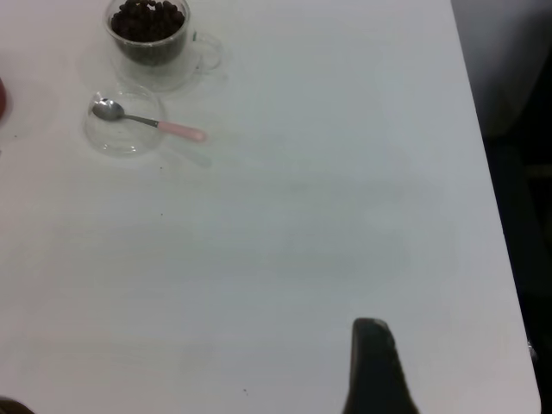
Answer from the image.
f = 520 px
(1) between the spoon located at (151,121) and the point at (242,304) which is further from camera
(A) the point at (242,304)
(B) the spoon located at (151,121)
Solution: (B) the spoon located at (151,121)
